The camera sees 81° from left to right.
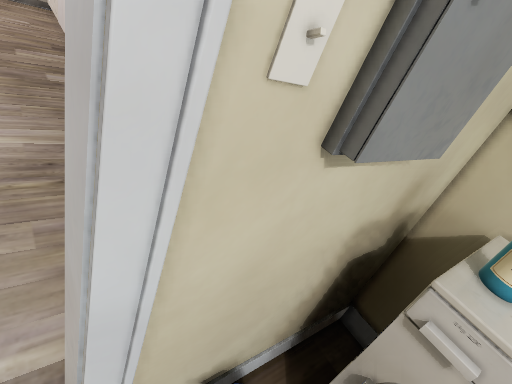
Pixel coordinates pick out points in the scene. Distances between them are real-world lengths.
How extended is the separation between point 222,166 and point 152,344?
44.2 cm

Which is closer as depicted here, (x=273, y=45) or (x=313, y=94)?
(x=273, y=45)

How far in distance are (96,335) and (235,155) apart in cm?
35.1

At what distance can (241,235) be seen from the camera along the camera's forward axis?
546 mm

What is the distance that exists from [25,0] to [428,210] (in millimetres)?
5690

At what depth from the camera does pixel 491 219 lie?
105.9 centimetres

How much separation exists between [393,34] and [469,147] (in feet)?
2.637

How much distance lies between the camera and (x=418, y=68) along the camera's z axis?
398mm

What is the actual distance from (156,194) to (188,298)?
12.13 inches

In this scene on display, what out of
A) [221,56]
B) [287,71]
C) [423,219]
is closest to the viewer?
[221,56]

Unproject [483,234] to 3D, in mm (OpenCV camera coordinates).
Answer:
(819, 153, 1082)

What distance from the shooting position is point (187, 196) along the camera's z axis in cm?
40.6

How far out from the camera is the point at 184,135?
0.310 metres

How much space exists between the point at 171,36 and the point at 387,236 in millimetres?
1088

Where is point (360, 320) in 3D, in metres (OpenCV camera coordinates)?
(0.520, 0.640, 1.496)

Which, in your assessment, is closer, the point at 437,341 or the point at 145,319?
the point at 145,319

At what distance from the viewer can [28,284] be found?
3.936 feet

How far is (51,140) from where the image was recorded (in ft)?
6.517

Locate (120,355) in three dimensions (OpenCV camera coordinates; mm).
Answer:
(-244, 295, 542)

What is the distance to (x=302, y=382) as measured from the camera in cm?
125.7

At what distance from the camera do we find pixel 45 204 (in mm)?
1547

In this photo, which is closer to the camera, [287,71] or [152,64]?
[152,64]

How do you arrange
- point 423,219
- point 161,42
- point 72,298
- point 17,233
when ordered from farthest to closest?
point 17,233 > point 423,219 > point 72,298 > point 161,42
